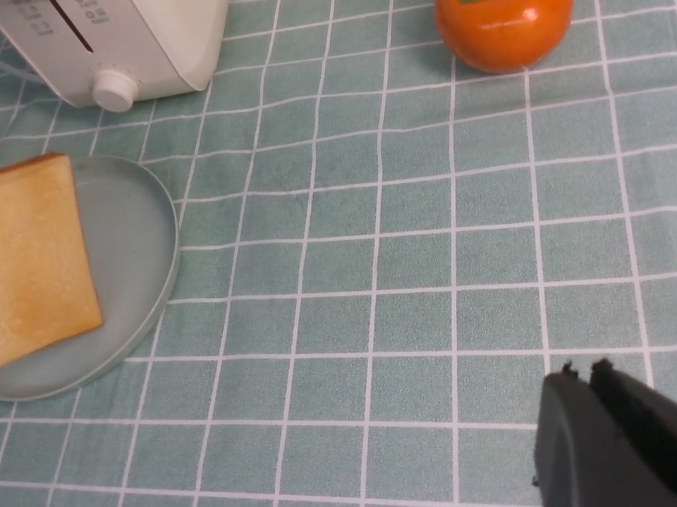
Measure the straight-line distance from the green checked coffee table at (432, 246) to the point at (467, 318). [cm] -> Around 5.4 cm
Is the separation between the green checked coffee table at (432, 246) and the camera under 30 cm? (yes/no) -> No
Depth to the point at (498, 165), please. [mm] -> Around 424 mm
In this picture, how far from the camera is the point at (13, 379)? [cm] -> Around 43.7 cm
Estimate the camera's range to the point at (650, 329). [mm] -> Around 351 mm
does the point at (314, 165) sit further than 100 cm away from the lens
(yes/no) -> No
